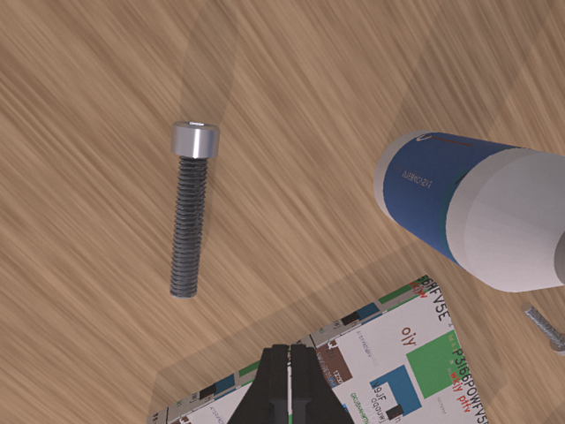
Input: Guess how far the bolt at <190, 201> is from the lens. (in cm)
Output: About 23.1 centimetres from the camera.
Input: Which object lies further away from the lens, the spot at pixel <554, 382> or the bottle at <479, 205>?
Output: The spot at pixel <554, 382>, by depth.
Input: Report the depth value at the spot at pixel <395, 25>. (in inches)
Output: Close to 9.6 inches.
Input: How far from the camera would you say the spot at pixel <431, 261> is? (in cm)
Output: It's roughly 29.0 centimetres from the lens.
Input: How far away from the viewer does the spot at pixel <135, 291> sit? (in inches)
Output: That's 10.1 inches.
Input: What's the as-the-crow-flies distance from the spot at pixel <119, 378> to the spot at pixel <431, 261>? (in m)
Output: approx 0.213 metres
